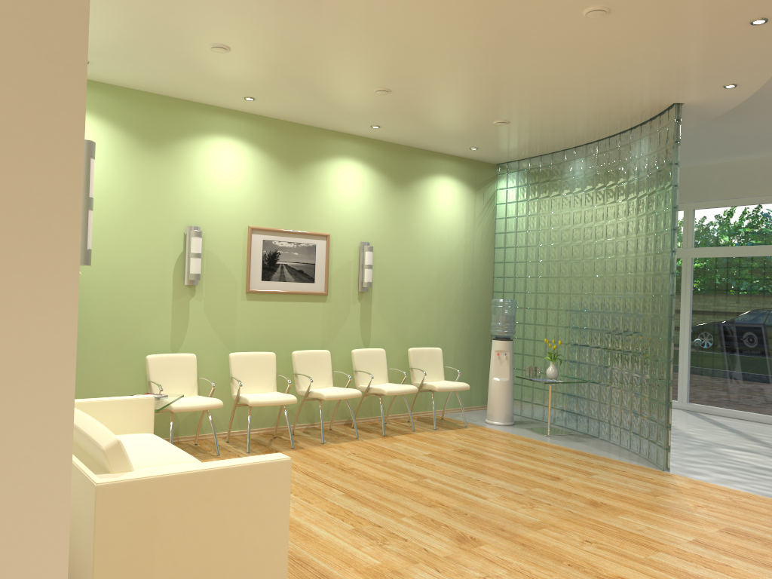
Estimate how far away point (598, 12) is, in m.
4.21
